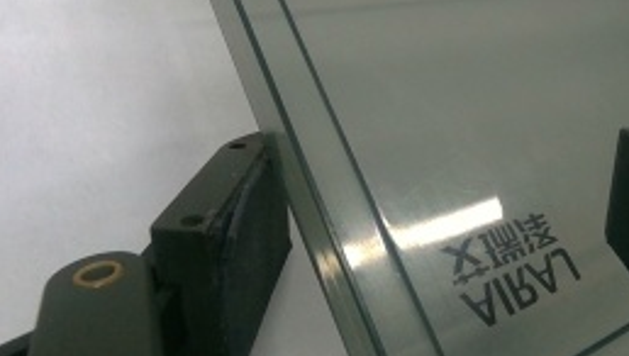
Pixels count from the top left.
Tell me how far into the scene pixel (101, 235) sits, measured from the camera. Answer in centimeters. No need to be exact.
10 centimeters
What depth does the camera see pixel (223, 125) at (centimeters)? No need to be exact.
12 centimeters
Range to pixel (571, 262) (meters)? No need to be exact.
0.10 meters
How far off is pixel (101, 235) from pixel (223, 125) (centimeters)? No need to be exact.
3 centimeters
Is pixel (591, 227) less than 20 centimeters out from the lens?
yes
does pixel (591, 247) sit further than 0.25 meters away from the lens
no
